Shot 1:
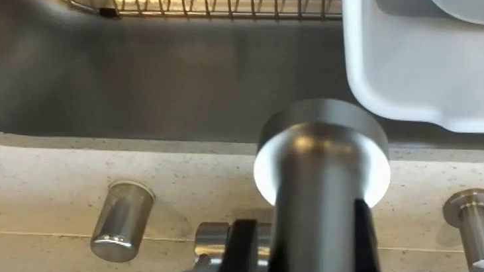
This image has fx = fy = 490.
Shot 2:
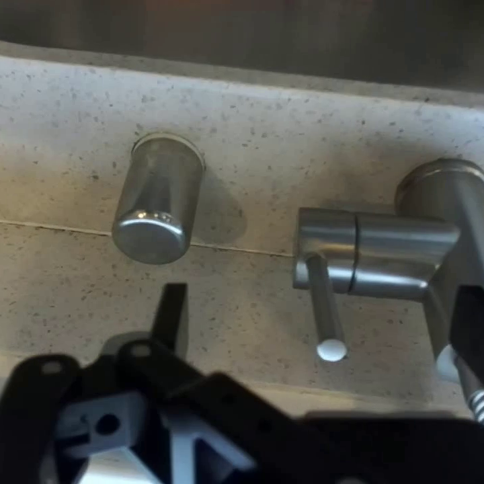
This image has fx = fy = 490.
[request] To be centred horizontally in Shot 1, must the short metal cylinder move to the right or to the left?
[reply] right
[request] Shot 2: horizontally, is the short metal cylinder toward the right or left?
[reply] left
